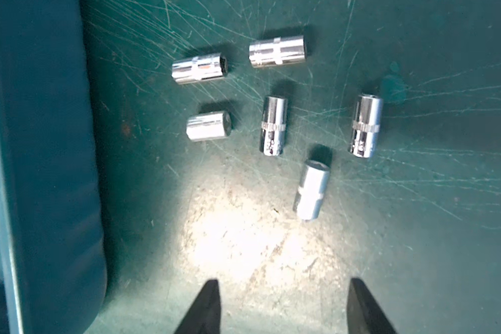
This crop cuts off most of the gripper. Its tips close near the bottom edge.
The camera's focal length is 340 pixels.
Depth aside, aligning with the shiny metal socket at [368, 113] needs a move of 4.1 cm right and 2.3 cm up.
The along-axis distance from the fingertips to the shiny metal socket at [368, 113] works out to 7.4 cm.
